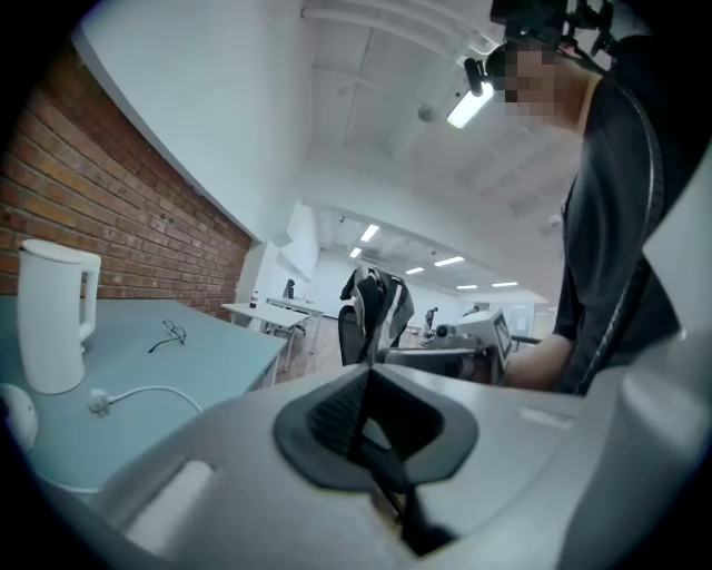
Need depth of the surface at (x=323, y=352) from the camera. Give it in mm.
2927 mm, roughly.
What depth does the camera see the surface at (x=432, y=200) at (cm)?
It's roughly 227.6 cm from the lens.
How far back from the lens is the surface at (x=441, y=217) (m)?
About 2.285 m.
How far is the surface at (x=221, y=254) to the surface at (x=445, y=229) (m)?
My estimate is 2.712 m.
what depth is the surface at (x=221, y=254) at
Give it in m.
1.137 m from the camera.
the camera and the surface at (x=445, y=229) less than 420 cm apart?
Yep
